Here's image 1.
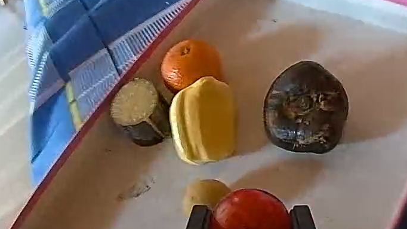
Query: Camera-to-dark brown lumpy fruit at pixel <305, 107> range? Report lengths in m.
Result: 0.19m.
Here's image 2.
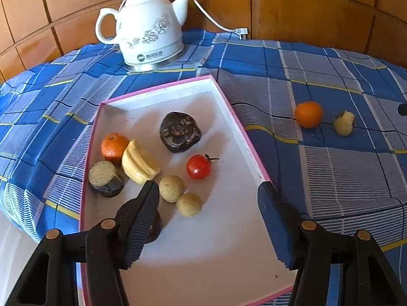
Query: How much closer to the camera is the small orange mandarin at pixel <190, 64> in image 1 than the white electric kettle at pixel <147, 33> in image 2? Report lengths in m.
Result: 0.14m.
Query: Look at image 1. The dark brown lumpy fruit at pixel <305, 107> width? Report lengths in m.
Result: 0.05m.
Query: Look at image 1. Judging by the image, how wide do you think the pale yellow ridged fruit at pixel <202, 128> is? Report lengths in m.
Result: 0.04m.
